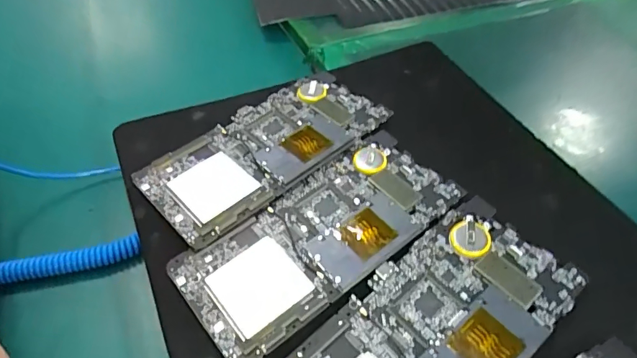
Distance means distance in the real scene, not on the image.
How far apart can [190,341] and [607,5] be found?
487 millimetres

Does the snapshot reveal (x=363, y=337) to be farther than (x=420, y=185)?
No

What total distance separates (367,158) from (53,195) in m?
0.200

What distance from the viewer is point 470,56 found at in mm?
446

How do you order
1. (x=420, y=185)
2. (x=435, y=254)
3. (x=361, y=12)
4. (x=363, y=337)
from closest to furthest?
(x=363, y=337) < (x=435, y=254) < (x=420, y=185) < (x=361, y=12)

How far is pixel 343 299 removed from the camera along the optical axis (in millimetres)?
219

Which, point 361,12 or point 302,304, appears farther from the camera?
point 361,12

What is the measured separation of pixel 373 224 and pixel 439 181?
4.9cm

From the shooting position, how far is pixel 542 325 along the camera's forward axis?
203 mm

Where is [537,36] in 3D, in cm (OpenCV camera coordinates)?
(21.8, -14.2, 45.0)

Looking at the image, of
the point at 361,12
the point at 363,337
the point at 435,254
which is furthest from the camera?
the point at 361,12

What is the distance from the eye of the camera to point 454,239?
23.1 cm

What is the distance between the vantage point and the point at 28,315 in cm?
23.2

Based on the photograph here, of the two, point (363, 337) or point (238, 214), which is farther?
point (238, 214)

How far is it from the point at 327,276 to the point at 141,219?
111mm

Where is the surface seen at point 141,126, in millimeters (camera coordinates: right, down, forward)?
(-119, -36, 302)

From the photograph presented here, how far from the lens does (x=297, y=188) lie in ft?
0.851

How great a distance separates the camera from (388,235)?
23.5 cm

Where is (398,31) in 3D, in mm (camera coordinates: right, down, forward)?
(68, -125, 382)

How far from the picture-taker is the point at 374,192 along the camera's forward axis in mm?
254

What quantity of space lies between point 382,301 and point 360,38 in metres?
0.238

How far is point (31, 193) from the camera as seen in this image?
0.279 m

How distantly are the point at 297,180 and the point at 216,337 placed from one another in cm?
9.8
